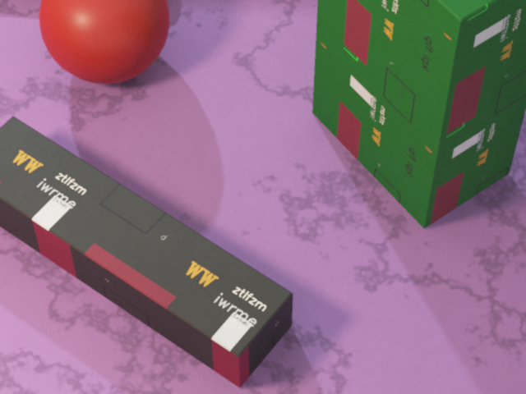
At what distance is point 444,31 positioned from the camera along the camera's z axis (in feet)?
2.070

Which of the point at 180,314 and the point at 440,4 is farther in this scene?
the point at 180,314

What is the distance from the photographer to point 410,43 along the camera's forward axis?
26.10 inches

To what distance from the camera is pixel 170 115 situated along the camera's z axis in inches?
31.57

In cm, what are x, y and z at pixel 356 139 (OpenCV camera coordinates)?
(5.3, -3.2, 77.0)

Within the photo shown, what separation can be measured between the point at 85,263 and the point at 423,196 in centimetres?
18.5

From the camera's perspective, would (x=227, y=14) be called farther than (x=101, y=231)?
Yes

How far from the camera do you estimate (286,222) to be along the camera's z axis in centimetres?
75.9

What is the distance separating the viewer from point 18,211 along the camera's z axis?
2.369ft

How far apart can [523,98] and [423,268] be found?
107mm

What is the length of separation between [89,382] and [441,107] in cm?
22.9

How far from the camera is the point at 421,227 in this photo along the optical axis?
757mm

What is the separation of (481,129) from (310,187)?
0.111 meters

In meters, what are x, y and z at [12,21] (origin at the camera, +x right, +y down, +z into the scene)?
(-0.155, -0.109, 0.844)

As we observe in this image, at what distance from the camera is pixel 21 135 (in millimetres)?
749

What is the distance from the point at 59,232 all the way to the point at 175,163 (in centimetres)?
9.7

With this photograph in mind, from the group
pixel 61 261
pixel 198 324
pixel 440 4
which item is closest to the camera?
pixel 440 4

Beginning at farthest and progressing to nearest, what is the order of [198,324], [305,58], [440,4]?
1. [305,58]
2. [198,324]
3. [440,4]

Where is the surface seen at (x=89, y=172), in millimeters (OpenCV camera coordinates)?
(-94, -13, 735)

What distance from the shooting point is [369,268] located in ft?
2.433

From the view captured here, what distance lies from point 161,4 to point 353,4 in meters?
0.141

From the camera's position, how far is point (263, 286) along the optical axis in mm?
694
